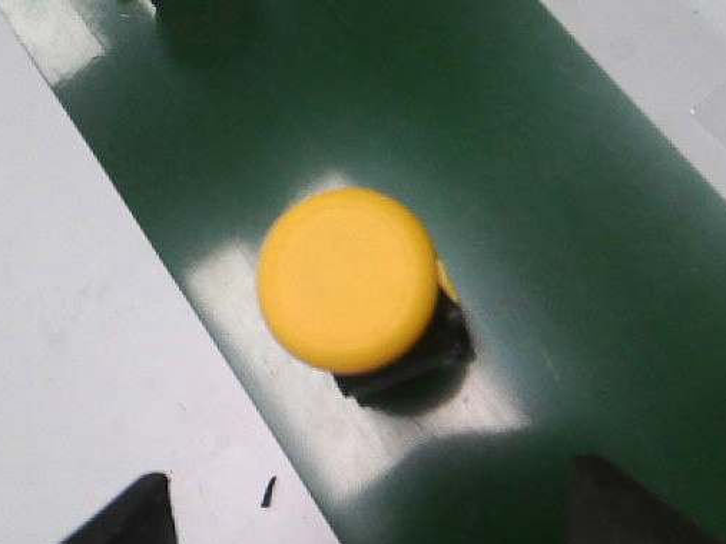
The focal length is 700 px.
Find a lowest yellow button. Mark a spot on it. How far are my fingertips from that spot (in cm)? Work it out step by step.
Where the fingertips would meet: pixel (383, 520), depth ~ 11.7 cm
Lowest yellow button: pixel (348, 289), depth ~ 11.4 cm
Forward = object depth - fingertip depth = 11.4 - 11.7 = -0.3 cm
Right of the fingertips ~ -0.6 cm
Down from the fingertips ~ -3.8 cm
Distance = sqrt(forward**2 + right**2 + down**2) = sqrt((-0.3)**2 + (-0.6)**2 + (-3.8)**2) = 3.9 cm
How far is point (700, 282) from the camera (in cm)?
20.0
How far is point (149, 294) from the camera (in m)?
0.307
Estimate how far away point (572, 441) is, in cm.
19.8
